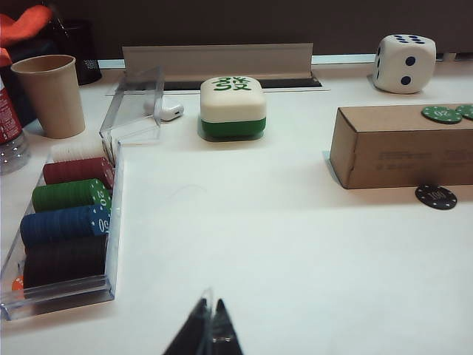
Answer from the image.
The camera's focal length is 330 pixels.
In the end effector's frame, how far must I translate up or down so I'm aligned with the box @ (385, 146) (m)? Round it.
The up/down move of the end effector in its own frame that lines it up with the box @ (385, 146) is 0.05 metres down.
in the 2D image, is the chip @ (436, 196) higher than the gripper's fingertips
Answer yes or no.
Yes.
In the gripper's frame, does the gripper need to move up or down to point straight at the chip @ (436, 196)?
In gripper coordinates, pointing straight at the chip @ (436, 196) requires the gripper to move down.
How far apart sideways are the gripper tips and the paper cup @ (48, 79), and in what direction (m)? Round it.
0.23 metres left to line up with the paper cup @ (48, 79).
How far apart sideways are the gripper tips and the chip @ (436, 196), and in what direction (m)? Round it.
0.20 metres right to line up with the chip @ (436, 196).
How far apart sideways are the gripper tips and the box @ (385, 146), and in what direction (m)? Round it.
0.15 metres right to line up with the box @ (385, 146).
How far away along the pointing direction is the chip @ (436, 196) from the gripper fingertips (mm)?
229 millimetres in the pointing direction.
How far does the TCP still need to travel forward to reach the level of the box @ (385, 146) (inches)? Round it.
The box @ (385, 146): 10 inches.
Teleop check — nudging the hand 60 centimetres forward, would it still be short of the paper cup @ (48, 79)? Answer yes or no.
No.
